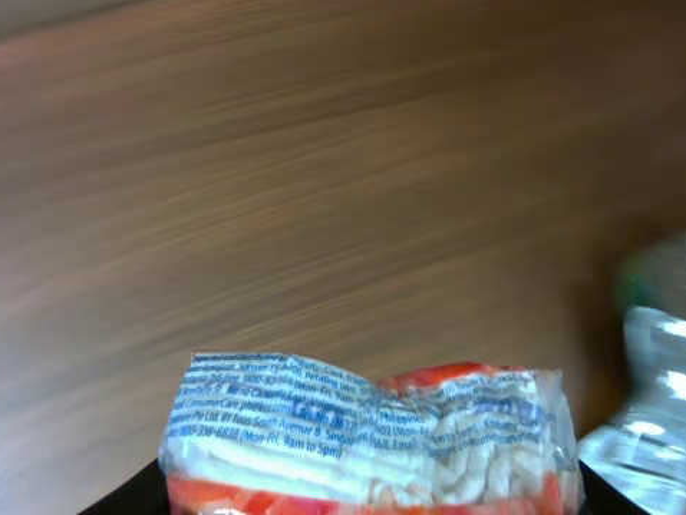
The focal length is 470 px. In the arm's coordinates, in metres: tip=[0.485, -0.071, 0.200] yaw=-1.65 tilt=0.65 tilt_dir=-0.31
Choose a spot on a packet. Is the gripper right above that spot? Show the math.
Packet: pixel (296, 441)
Spot straight below the gripper: (369, 426)
Gap right in the picture: about -0.015 m
Gap up in the picture: about 0.003 m
Picture right, in the arm's axes = (cos(yaw), sin(yaw)) = (cos(-1.65), sin(-1.65)) = (-0.079, -0.997)
Picture up, in the arm's axes = (-sin(yaw), cos(yaw)) = (0.997, -0.079)
Move = gap right * picture right + gap up * picture up = -0.015 * (-0.079, -0.997) + 0.003 * (0.997, -0.079) = (0.004, 0.015) m
Target = tip + move = (0.485, -0.071) + (0.004, 0.015) = (0.489, -0.056) m
Distance to move = sqrt(0.004^2 + 0.015^2) = 0.016 m
Lined up (within 0.02 m)? 0.016 < 0.02, so yes
